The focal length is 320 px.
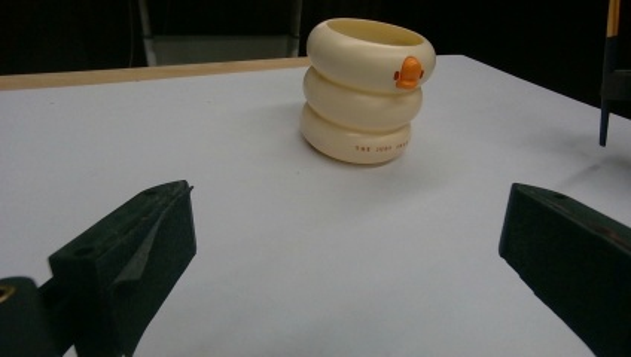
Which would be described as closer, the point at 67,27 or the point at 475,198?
the point at 475,198

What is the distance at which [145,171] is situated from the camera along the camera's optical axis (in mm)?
237

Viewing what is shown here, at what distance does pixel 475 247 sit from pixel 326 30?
0.19 m

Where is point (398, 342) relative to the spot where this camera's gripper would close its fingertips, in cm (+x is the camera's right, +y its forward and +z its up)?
(3.1, 4.5, -7.4)

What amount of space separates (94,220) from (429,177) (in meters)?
0.25

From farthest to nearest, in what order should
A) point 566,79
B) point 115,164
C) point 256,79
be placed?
point 566,79 > point 256,79 > point 115,164

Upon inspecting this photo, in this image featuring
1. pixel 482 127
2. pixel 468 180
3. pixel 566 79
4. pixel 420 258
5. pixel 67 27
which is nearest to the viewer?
pixel 420 258

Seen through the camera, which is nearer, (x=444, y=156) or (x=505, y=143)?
(x=444, y=156)

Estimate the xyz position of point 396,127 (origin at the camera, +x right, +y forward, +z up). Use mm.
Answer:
(65, 261, 42)

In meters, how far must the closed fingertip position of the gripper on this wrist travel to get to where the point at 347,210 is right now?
0.12

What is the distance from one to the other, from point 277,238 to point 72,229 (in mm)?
119

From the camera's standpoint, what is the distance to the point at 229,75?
40.5cm

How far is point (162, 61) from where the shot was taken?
5.059ft

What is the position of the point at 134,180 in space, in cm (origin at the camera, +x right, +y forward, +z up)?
(-12.8, 22.7, -0.1)

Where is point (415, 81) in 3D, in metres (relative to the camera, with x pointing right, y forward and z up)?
(0.072, 0.231, 0.070)

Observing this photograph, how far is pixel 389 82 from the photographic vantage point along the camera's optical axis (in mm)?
228

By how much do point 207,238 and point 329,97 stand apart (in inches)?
5.34

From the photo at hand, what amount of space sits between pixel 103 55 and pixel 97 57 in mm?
24

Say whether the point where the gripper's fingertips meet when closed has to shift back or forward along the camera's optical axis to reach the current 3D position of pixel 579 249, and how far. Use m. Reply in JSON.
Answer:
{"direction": "back", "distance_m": 0.044}

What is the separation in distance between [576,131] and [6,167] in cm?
57.8

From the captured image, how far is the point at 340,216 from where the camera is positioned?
0.23 metres

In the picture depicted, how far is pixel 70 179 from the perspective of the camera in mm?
220

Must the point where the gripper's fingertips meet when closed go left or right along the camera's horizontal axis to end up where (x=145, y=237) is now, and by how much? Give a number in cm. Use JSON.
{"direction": "left", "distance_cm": 4.5}

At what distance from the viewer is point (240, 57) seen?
1.72 meters

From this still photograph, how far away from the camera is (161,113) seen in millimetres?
307

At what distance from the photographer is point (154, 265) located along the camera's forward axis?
2.74 inches

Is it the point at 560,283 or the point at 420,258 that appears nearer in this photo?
the point at 560,283
